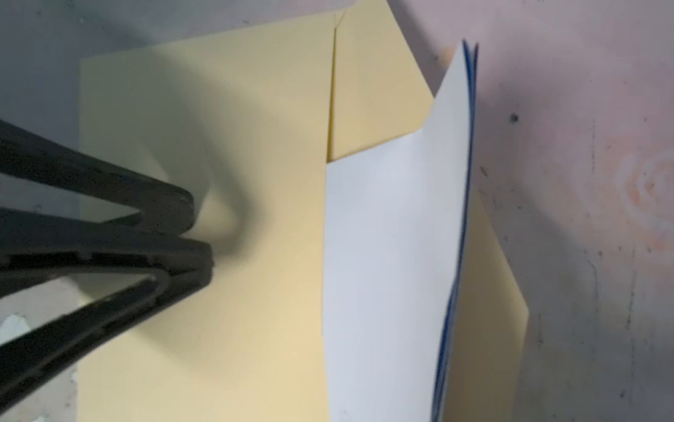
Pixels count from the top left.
- the point at <549, 256> observed depth (metres): 0.123
- depth of the point at <317, 198> (metres): 0.151
- camera depth of the point at <316, 222> (metres): 0.149
- camera depth of the point at <394, 209> (metres): 0.135
- the point at <535, 69> or the point at <663, 373> nearer camera: point at <663, 373>
